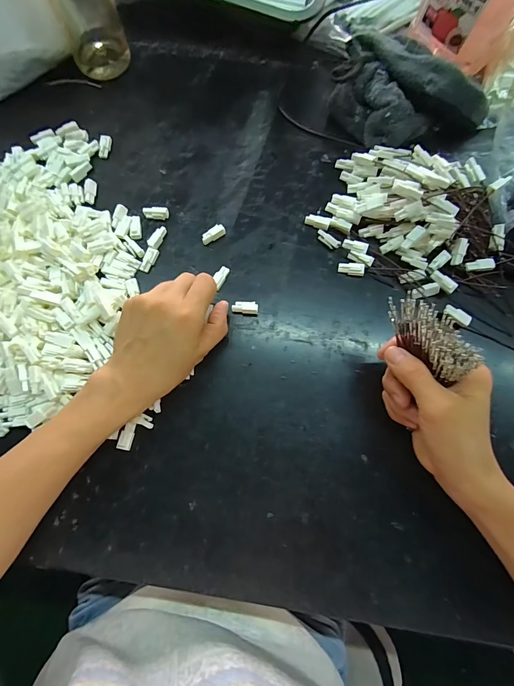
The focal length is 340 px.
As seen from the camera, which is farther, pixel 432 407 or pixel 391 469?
pixel 391 469

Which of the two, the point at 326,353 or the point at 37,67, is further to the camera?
the point at 37,67

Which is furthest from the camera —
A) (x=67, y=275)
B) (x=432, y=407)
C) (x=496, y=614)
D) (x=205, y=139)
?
(x=205, y=139)

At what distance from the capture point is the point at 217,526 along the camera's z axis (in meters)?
0.284

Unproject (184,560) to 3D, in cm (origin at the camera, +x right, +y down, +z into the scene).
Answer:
(-5.9, 17.6, 27.8)

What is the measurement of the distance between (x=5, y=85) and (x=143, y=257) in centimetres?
29.2

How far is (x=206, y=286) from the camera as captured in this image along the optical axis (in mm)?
287

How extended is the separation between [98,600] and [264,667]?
0.255m

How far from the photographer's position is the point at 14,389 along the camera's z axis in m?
0.306

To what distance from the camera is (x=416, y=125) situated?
0.361 m

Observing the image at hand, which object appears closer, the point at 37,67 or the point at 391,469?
the point at 391,469

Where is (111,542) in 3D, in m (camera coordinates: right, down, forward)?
(-0.120, 0.163, 0.282)

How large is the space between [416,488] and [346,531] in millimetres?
71

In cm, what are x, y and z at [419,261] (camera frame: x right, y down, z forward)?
(15.9, -8.0, 33.6)

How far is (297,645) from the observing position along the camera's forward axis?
350mm

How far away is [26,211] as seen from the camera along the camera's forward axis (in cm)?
34.9

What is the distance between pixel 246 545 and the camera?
28.1cm

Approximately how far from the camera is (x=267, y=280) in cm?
34.4

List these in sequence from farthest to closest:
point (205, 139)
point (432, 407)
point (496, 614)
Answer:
point (205, 139)
point (496, 614)
point (432, 407)

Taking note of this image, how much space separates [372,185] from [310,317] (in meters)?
0.151

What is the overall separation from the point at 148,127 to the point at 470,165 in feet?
1.156

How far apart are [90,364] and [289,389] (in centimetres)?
18.0

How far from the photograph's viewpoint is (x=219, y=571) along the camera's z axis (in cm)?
27.5
